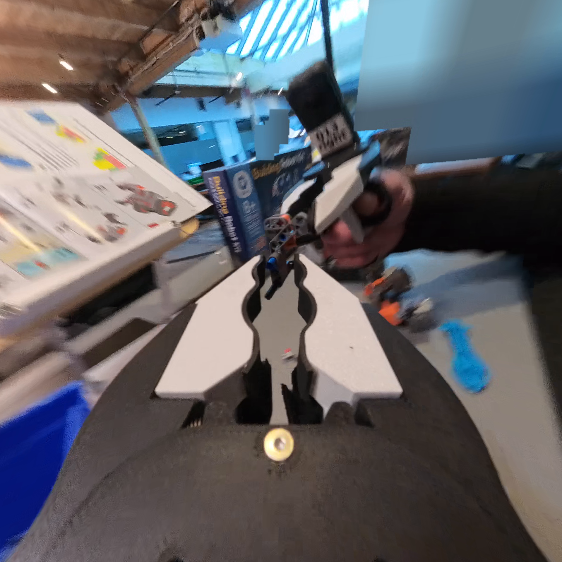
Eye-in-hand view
The camera's distance to the spot at pixel x=219, y=231 comes out to 381cm.
Looking through the camera, the spot at pixel x=510, y=379 is about 22cm away.
The image puts the spot at pixel x=58, y=282 at a depth of 21cm.
The image puts the spot at pixel x=171, y=352 at a depth of 7cm.
Measured from the camera, the spot at pixel x=147, y=8 is 389cm away.
Of the spot at pixel x=300, y=6 and the spot at pixel x=220, y=242, the one in front from the camera's view is the spot at pixel x=220, y=242.
In the real scene, the spot at pixel x=171, y=352 and the spot at pixel x=219, y=231 are separated by 395cm, point to point.
